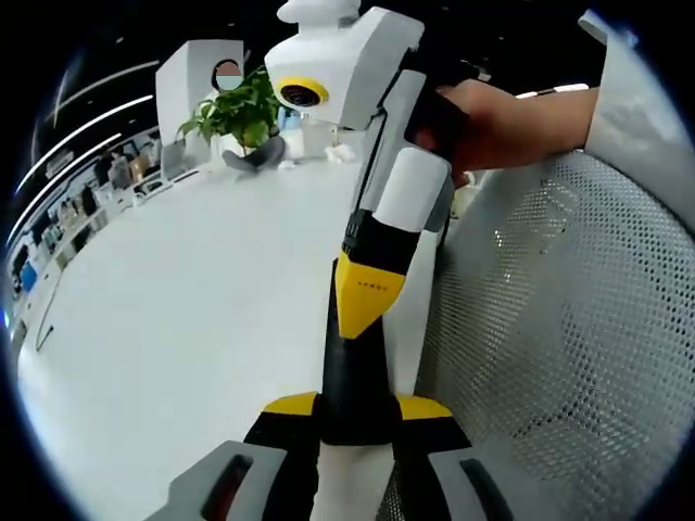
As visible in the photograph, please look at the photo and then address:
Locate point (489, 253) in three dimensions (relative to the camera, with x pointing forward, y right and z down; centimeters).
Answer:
(16.1, 10.3, -2.1)

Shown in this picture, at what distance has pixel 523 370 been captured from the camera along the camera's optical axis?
3.75 inches

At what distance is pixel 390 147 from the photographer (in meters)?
0.07

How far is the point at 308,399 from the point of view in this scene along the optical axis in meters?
0.10

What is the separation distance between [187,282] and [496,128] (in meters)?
0.30

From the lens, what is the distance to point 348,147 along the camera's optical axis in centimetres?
51.9

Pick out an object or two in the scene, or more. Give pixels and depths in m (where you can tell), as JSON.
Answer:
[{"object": "plant", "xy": [239, 114], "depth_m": 0.428}, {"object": "white table", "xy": [185, 304], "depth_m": 0.179}, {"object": "mesh chair", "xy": [565, 326]}]

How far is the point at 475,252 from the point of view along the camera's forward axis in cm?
17.8

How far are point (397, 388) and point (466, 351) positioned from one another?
55 millimetres

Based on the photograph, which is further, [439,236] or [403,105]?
[439,236]

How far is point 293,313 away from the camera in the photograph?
0.573ft

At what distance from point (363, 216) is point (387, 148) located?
0.03 metres

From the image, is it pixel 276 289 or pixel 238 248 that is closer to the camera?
pixel 276 289

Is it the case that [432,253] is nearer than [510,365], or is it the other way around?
[510,365]

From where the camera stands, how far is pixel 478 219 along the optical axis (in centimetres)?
18.6

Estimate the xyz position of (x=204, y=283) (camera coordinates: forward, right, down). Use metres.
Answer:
(0.201, -0.162, 0.005)

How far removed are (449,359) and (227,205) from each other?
419 mm

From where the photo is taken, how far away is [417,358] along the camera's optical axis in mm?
143
